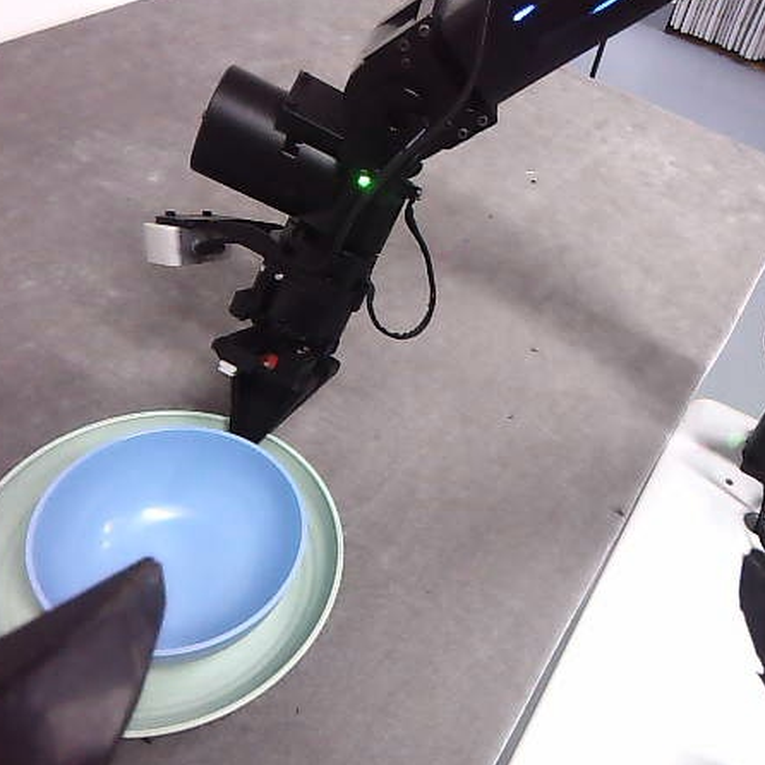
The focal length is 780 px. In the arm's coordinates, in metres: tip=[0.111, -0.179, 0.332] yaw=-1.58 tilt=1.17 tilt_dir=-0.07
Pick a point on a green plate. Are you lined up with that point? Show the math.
Green plate: pixel (192, 692)
Where the gripper would land, going straight down: below the image
Error right in the image: about -0.097 m
Error up in the image: about 0.119 m
Image right, in the arm's axes = (cos(yaw), sin(yaw)) = (cos(-1.58), sin(-1.58)) = (-0.009, -1.000)
Image up, in the arm's axes = (-sin(yaw), cos(yaw)) = (1.000, -0.009)
Move = error right * image right + error up * image up = -0.097 * (-0.009, -1.000) + 0.119 * (1.000, -0.009) = (0.120, 0.096) m
Target = tip + move = (0.111, -0.179) + (0.120, 0.096) = (0.231, -0.083) m
Length of the move = sqrt(0.120^2 + 0.096^2) = 0.154 m
Lined up (within 0.02 m)? 0.154 >= 0.02, so no
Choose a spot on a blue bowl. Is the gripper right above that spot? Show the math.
Blue bowl: pixel (196, 499)
Where the gripper would land, going straight down: below the image
Error right in the image: about -0.119 m
Error up in the image: about 0.231 m
Image right, in the arm's axes = (cos(yaw), sin(yaw)) = (cos(-1.58), sin(-1.58)) = (-0.009, -1.000)
Image up, in the arm's axes = (-sin(yaw), cos(yaw)) = (1.000, -0.009)
Move = error right * image right + error up * image up = -0.119 * (-0.009, -1.000) + 0.231 * (1.000, -0.009) = (0.232, 0.117) m
Target = tip + move = (0.111, -0.179) + (0.232, 0.117) = (0.343, -0.062) m
Length of the move = sqrt(0.232^2 + 0.117^2) = 0.260 m
Lined up (within 0.02 m)? 0.260 >= 0.02, so no
